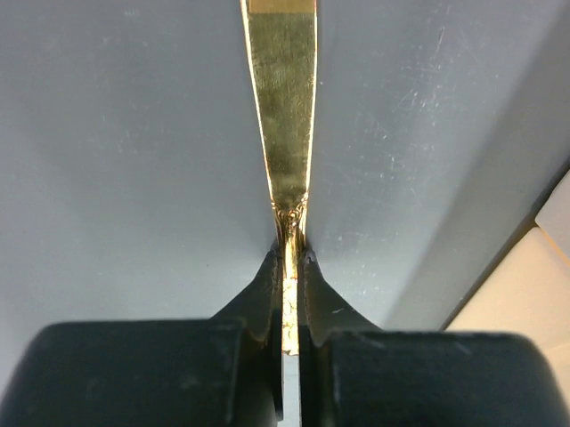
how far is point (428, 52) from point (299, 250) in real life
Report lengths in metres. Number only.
0.085

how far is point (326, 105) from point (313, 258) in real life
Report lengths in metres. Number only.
0.064

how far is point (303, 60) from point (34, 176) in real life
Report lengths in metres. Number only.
0.101

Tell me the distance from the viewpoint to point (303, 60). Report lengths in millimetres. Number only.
98

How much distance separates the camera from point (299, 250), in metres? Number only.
0.145

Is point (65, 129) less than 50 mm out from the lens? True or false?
false

